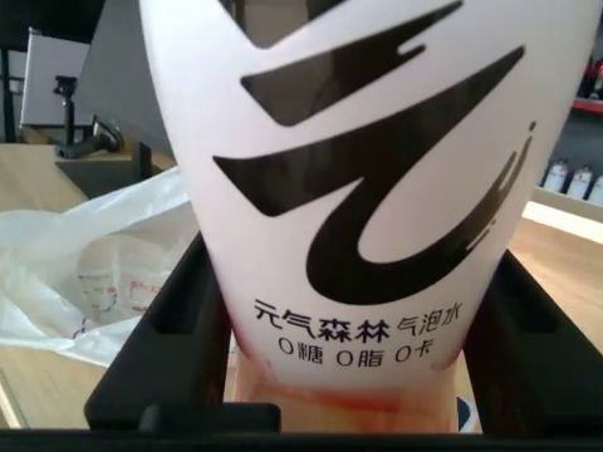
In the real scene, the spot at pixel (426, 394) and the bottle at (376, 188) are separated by six centimetres, point to point.
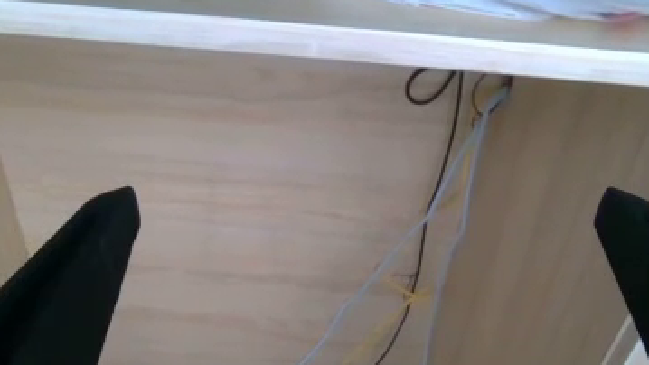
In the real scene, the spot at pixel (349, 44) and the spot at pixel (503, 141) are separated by forty-nine centimetres, point to point.
